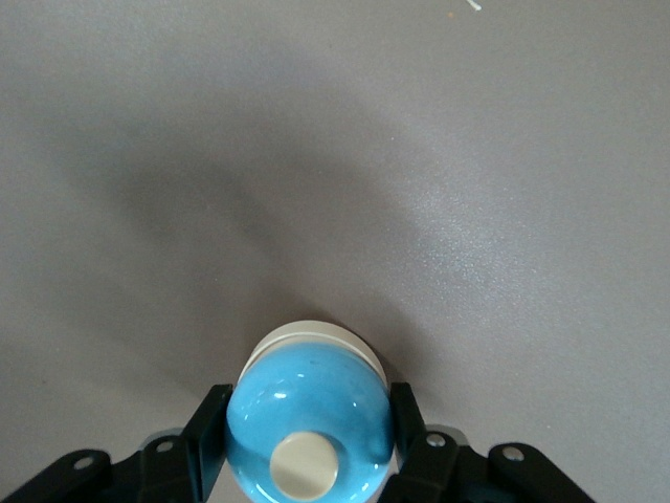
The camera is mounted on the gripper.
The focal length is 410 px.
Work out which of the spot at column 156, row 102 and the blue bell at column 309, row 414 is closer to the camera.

the blue bell at column 309, row 414

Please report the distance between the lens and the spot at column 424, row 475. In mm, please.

94 millimetres

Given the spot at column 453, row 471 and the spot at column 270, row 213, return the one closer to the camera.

the spot at column 453, row 471

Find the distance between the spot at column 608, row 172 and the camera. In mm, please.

147 millimetres

